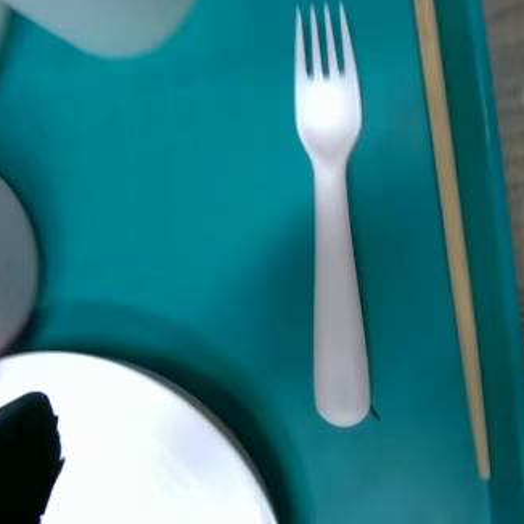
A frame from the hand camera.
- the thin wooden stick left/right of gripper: Right.
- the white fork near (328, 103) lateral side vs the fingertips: Right.
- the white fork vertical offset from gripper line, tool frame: Up: 3.3 cm.
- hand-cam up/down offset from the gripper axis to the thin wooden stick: Up: 6.0 cm.
